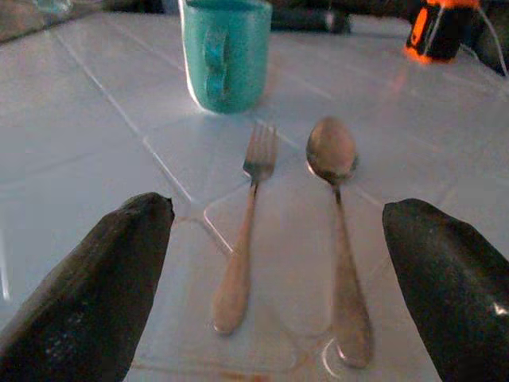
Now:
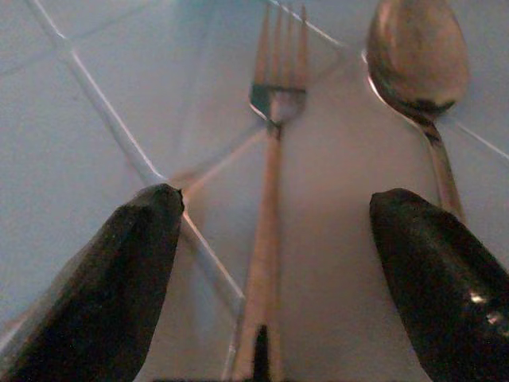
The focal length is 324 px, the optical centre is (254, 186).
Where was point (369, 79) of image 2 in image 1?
[307, 162]
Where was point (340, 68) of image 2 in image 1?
[293, 156]
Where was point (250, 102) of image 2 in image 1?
[243, 169]
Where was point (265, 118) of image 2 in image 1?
[250, 178]
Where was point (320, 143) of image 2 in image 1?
[278, 190]
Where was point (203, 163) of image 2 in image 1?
[217, 195]
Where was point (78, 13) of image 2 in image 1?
[147, 120]
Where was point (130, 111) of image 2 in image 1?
[178, 170]
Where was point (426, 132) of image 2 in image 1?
[333, 189]
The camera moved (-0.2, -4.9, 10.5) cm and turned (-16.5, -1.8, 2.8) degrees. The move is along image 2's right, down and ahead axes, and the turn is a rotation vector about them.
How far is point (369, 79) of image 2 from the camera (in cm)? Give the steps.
Match in image 1: (307, 162)
Lens distortion: small
Corrected for the turn = (307, 162) rotated by (16.5, 1.8, -2.8) degrees = (318, 60)
Shift in x = 318 − 369 = -51 px
Pixels from centre = 318 − 254 = 64 px
Depth = (focal length × move right − pixels from centre × move ahead) / shift = (324 × (-0.2) − 64 × 10.5) / (-51) = (-64.8 − 672) / (-51) = -736.8 / (-51) = 14.4 cm
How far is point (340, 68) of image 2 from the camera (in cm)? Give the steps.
Match in image 1: (293, 156)
Lens distortion: small
Corrected for the turn = (293, 156) rotated by (16.5, 1.8, -2.8) degrees = (303, 54)
Shift in x = 303 − 340 = -37 px
Pixels from centre = 303 − 254 = 49 px
Depth = (focal length × move right − pixels from centre × move ahead) / shift = (324 × (-0.2) − 49 × 10.5) / (-37) = (-64.8 − 514.5) / (-37) = -579.3 / (-37) = 15.7 cm
